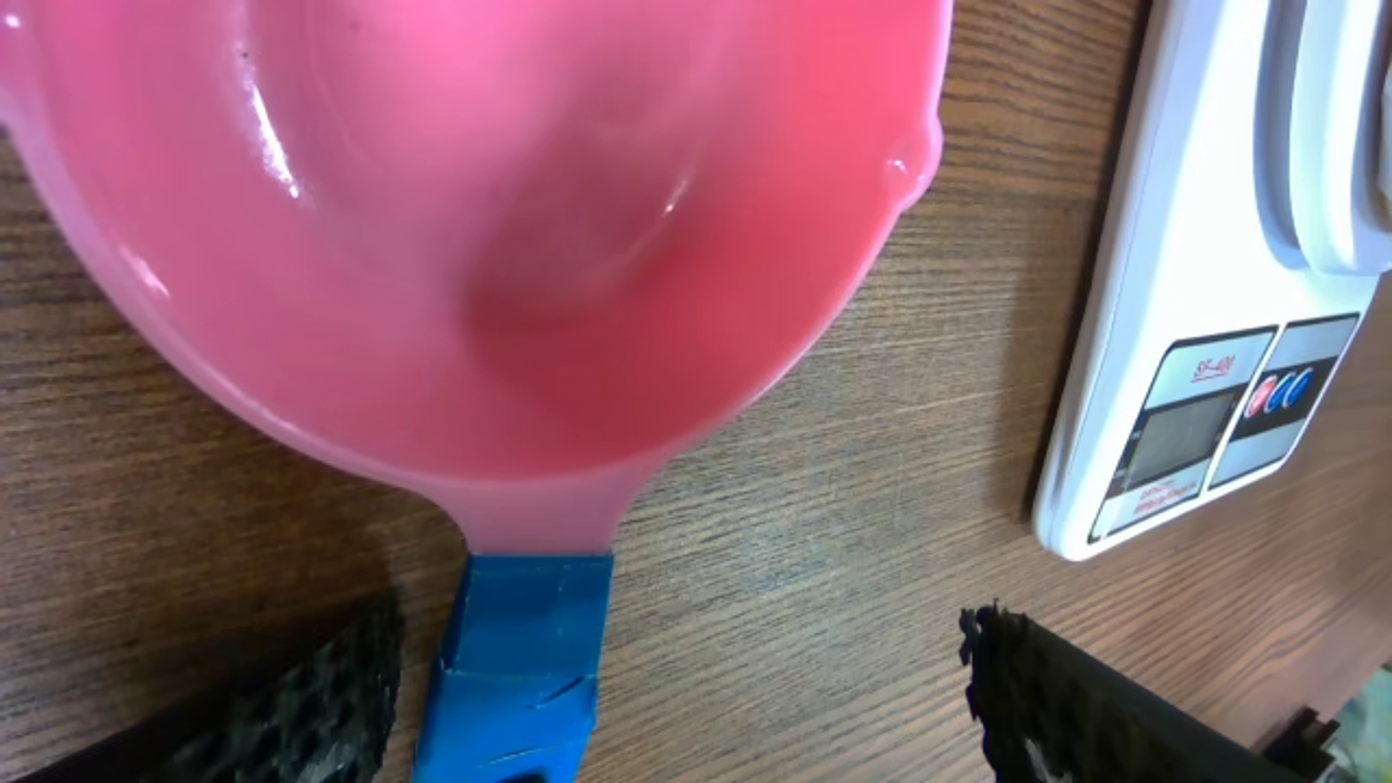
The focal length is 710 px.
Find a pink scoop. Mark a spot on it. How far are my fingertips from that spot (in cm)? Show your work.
Where the fingertips would meet: at (690, 643), depth ≈ 9.5 cm
Pink scoop: at (481, 227), depth ≈ 8.6 cm
Ahead = object depth - fingertip depth = 8.6 - 9.5 = -0.9 cm
Right of the fingertips ≈ -2.5 cm
Down from the fingertips ≈ -5.4 cm
Straight-line distance = √(ahead² + right² + down²) = √((-0.9)² + (-2.5)² + (-5.4)²) = 6.0 cm
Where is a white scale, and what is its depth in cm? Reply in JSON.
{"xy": [1245, 257], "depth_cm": 16.6}
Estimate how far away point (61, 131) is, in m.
0.042
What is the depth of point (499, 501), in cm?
6.9
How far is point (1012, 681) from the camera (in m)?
0.089
